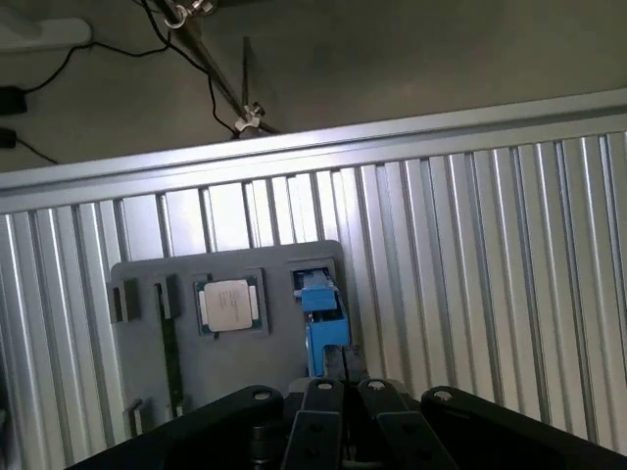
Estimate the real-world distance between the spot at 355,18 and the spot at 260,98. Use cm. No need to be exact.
38
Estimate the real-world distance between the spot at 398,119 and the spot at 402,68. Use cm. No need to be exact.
95
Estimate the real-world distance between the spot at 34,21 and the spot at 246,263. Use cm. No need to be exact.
135
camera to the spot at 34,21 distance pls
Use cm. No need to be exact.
118
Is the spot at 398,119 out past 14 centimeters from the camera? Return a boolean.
True
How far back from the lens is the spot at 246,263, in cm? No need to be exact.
34
